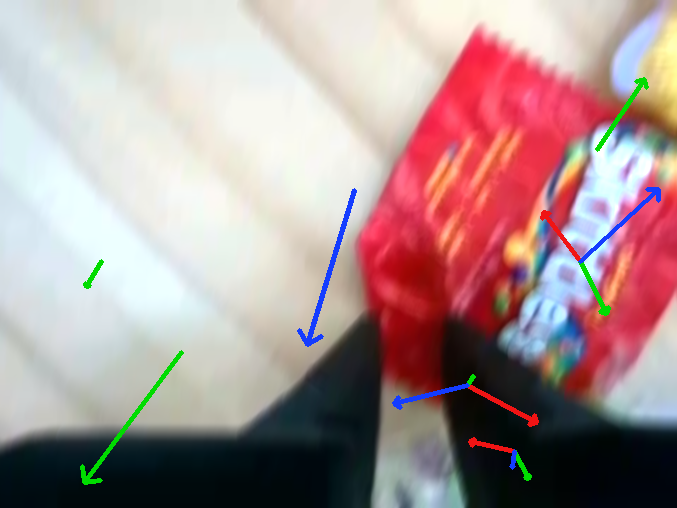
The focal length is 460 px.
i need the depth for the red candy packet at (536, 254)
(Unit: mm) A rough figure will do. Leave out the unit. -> 104
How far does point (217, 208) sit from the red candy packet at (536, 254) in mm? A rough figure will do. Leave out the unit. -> 76
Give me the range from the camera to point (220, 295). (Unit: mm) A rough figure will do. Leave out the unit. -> 110
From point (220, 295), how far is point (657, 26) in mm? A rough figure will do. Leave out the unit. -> 121
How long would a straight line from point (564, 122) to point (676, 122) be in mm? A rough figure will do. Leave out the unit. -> 24
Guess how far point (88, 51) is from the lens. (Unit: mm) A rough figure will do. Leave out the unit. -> 114
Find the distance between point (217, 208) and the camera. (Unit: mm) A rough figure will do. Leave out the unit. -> 112
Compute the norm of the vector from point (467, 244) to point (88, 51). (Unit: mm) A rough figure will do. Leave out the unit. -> 103
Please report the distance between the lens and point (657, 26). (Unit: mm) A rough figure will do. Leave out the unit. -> 105
